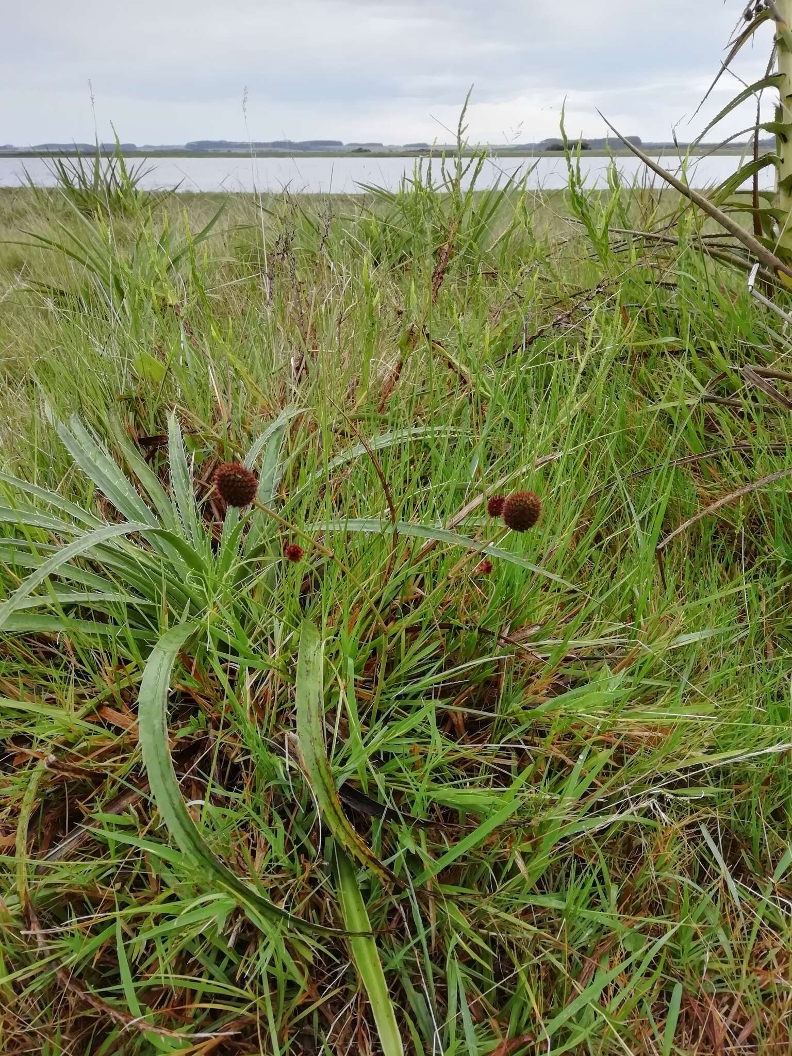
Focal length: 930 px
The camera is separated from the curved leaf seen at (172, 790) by 698 mm.
